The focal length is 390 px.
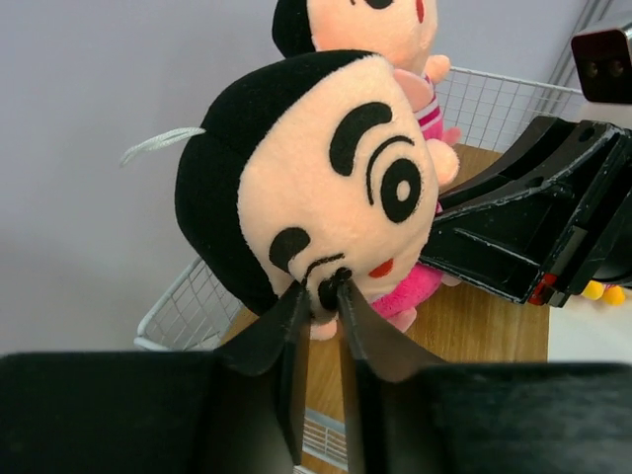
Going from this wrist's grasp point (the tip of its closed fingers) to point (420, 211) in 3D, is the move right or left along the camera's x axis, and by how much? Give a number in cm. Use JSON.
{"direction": "right", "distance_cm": 3.6}

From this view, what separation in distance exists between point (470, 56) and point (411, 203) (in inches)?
23.23

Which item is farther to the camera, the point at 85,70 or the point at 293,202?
the point at 85,70

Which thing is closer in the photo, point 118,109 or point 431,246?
point 431,246

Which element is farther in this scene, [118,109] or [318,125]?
[118,109]

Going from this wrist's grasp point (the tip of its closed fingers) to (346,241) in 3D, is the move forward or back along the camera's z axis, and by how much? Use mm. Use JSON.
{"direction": "back", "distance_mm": 21}

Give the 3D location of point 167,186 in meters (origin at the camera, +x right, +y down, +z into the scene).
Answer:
(-0.187, -0.063, 0.469)

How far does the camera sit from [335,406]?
0.712 feet

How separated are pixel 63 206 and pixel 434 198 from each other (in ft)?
1.362

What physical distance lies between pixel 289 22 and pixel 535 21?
60.5 centimetres

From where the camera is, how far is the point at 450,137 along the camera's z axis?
30.6 centimetres

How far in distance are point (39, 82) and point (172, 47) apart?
0.119m

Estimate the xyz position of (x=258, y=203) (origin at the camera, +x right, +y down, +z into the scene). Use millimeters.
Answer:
(-20, -11, 124)

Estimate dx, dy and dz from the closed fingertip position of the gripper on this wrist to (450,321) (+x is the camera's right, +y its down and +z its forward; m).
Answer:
(0.083, 0.035, 0.100)

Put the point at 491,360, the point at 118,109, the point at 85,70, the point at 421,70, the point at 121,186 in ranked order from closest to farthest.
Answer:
the point at 491,360 → the point at 421,70 → the point at 85,70 → the point at 118,109 → the point at 121,186

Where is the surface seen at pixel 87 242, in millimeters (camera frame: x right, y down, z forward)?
(-278, 6, 456)

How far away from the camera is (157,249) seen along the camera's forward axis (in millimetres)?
528

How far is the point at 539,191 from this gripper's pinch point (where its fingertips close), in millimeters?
125

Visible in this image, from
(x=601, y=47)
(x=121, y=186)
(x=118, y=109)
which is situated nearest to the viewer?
(x=601, y=47)

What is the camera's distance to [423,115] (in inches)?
11.10

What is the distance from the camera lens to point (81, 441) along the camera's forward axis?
0.099 ft

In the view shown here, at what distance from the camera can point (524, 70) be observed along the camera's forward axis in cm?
73.0

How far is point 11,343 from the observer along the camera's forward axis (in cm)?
48.9

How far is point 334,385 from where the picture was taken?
22.4 centimetres

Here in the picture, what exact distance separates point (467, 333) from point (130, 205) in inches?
15.65

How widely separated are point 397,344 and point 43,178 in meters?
0.427

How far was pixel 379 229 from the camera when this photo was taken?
13.4cm
